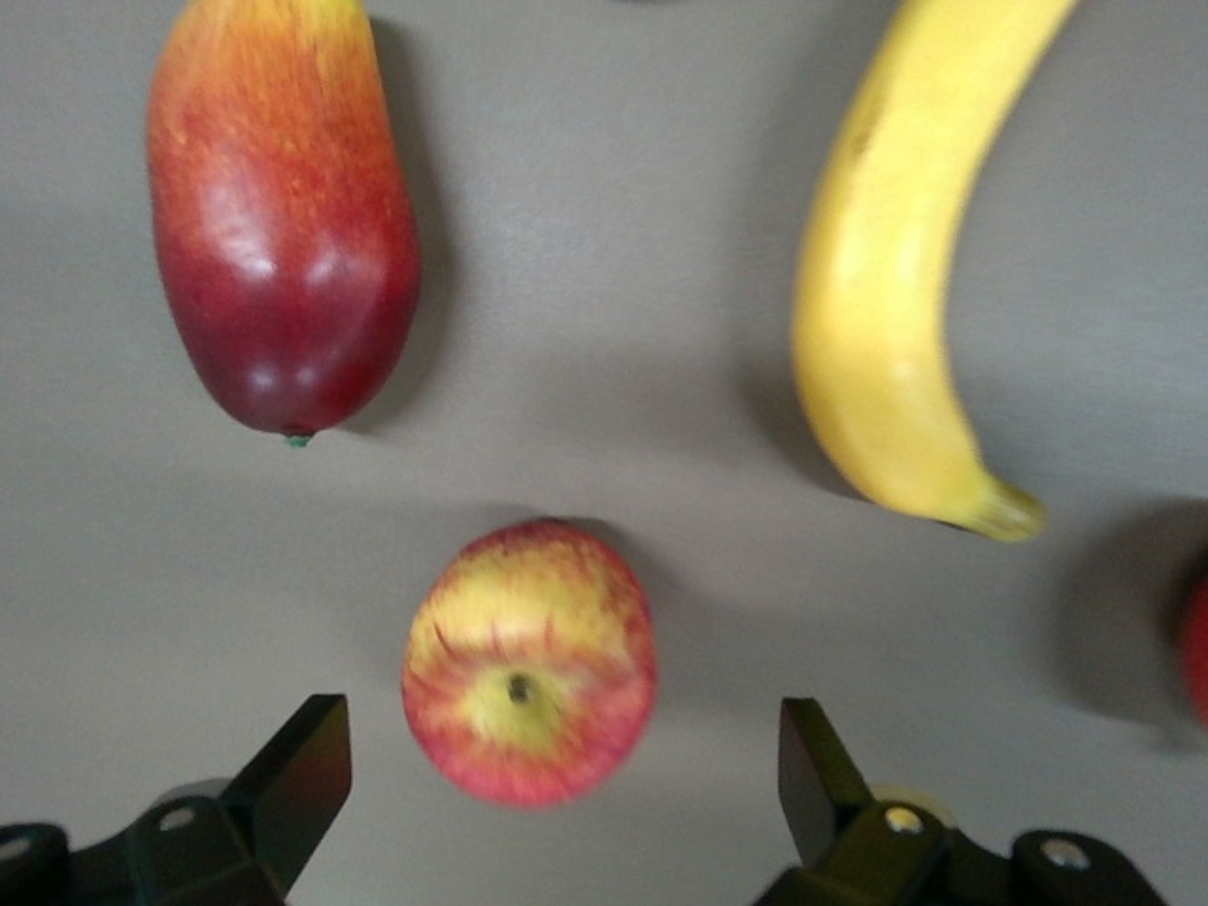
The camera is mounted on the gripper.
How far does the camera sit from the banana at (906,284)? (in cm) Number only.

18.6

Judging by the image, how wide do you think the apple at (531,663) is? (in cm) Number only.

6.8

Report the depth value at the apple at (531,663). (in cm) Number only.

18.6

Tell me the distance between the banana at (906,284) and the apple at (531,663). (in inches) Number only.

5.4

